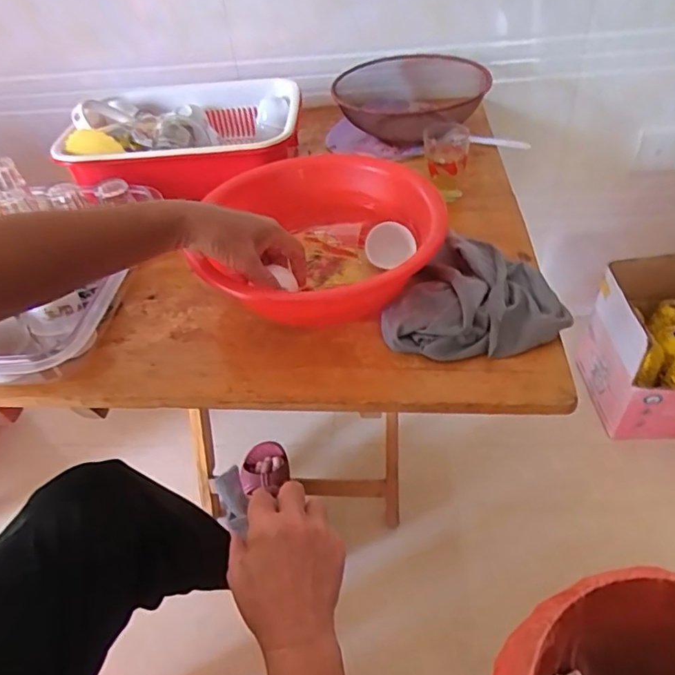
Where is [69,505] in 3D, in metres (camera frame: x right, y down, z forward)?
(-0.273, 0.171, 0.547)

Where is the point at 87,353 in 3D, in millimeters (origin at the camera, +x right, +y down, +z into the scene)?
(-255, 17, 548)

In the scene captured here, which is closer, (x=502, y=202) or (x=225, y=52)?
(x=502, y=202)

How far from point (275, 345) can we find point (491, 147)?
0.493 m

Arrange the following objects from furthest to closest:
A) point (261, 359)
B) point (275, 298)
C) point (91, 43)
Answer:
point (91, 43) → point (261, 359) → point (275, 298)

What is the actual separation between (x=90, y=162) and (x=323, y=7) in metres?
0.533

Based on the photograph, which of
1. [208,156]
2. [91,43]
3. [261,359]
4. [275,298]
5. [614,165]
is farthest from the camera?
[614,165]

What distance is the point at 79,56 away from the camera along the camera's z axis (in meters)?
0.927

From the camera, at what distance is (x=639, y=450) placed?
3.379ft

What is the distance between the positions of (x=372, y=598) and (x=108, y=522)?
20.03 inches

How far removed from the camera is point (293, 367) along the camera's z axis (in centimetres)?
52.1

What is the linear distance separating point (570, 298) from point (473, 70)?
609 mm

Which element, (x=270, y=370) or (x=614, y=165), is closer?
(x=270, y=370)

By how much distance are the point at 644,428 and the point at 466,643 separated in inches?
20.64

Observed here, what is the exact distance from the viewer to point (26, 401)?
0.522 m

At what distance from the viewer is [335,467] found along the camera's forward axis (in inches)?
45.35

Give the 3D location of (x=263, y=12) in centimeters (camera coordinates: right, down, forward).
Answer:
(-13.3, -58.3, 96.6)

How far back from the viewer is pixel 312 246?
1.999ft

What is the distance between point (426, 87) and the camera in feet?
3.091

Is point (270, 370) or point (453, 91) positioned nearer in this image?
point (270, 370)

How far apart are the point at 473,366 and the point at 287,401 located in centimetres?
17.9

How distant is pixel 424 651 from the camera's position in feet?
2.768

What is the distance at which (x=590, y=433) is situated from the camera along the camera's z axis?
1.057 m
